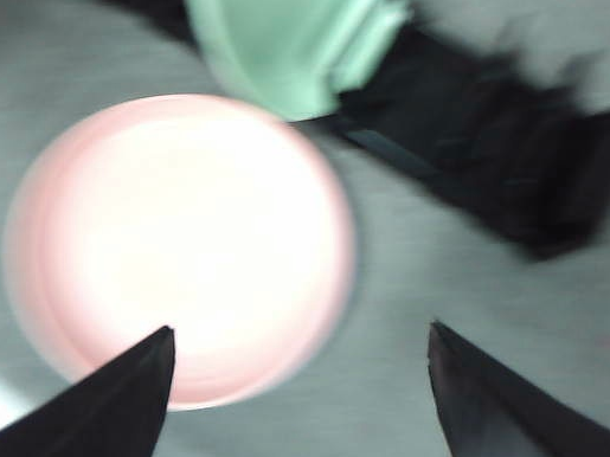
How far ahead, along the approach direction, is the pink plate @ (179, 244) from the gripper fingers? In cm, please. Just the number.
23.2
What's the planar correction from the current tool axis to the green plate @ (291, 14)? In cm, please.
left by 0.6; up by 6.7
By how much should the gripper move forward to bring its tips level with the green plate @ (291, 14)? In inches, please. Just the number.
10.4
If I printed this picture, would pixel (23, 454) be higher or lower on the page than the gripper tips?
lower
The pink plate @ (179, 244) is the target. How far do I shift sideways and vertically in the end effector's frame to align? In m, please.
left by 0.084; down by 0.081
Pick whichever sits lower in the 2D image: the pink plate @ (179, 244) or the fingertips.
the fingertips
